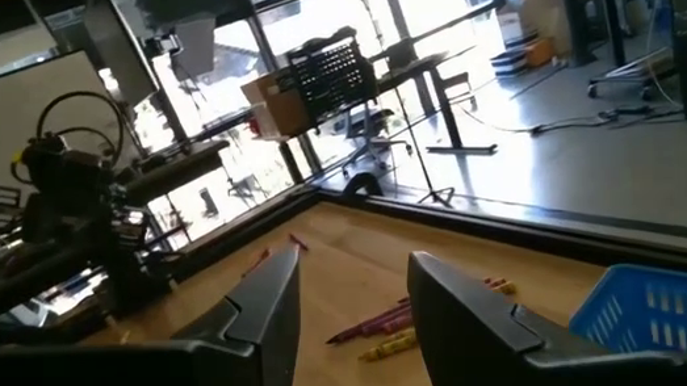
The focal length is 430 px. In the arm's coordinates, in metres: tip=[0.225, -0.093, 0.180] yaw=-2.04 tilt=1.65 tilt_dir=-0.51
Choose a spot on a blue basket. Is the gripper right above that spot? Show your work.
Blue basket: at (653, 310)
Going straight down, the gripper lands: below the image
Gap right in the image ≈ 0.144 m
Gap up in the image ≈ 0.131 m
Image right, in the arm's axes = (cos(yaw), sin(yaw)) = (cos(-2.04), sin(-2.04)) = (-0.452, -0.892)
Image up, in the arm's axes = (-sin(yaw), cos(yaw)) = (0.892, -0.452)
Move = gap right × image right + gap up × image up = 0.144 × (-0.452, -0.892) + 0.131 × (0.892, -0.452) = (0.052, -0.188) m
Target = tip + move = (0.225, -0.093) + (0.052, -0.188) = (0.277, -0.281) m
Distance to move = √(0.052² + (-0.188)²) = 0.195 m
Lined up (within 0.02 m)? 0.195 ≥ 0.02, so no
